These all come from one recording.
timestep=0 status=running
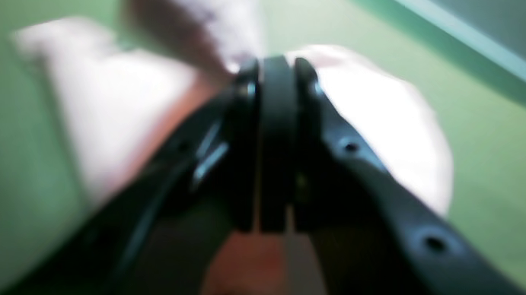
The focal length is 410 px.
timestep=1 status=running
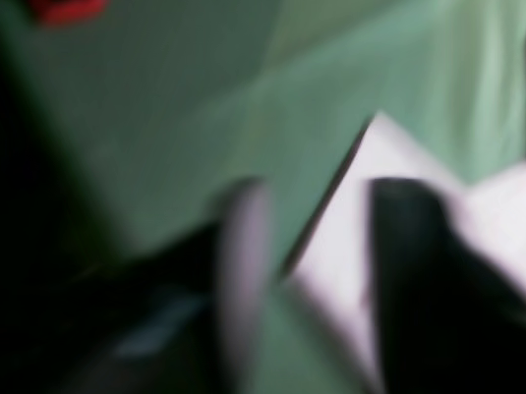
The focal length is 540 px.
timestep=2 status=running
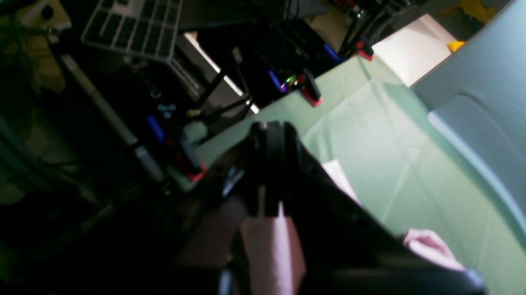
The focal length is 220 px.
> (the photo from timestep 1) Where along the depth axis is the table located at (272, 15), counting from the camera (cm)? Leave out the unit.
30.9
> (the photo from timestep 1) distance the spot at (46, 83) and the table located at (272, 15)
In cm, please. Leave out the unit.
13.0
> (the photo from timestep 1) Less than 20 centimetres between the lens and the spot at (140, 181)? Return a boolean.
False
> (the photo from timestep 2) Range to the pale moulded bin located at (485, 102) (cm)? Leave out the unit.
62.9
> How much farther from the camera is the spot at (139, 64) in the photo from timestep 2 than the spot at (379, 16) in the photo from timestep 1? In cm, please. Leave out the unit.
62.0
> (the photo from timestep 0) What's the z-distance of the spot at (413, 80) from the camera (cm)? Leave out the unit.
53.3
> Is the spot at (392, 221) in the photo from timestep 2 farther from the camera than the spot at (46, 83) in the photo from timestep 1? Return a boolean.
True
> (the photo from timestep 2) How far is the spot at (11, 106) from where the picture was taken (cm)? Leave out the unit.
104.6
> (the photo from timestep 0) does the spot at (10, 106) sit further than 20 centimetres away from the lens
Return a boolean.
True
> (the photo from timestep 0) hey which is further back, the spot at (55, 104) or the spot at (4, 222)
spot at (55, 104)
